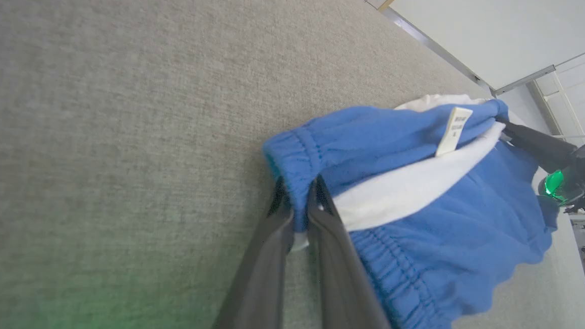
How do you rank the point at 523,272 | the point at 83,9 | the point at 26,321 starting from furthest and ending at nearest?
the point at 523,272 → the point at 83,9 → the point at 26,321

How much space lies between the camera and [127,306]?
0.240 ft

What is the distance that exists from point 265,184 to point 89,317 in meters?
0.070

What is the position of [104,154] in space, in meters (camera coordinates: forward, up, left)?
(0.079, 0.003, 0.062)

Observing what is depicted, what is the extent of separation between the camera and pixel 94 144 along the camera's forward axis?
0.257ft

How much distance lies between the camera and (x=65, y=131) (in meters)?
0.075

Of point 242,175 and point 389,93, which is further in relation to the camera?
point 389,93

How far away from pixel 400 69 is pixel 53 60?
20.3 centimetres

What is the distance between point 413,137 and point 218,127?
0.114 metres

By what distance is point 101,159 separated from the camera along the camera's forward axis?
0.257 feet

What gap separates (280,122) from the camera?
0.119m

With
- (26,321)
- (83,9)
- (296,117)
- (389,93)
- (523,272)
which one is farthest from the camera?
(523,272)

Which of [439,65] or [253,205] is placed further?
[439,65]

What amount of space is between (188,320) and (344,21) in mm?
187

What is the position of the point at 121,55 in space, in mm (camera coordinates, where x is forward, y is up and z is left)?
(89, 40, 63)

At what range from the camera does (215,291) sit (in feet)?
0.285

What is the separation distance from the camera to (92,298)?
69 mm

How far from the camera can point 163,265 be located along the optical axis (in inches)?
3.18

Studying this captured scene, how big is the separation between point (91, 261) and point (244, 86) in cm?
8.6

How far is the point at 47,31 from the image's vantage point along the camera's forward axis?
78 mm

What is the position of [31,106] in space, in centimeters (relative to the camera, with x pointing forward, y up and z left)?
(7.1, 1.8, 8.0)

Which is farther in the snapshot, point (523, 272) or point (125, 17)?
point (523, 272)
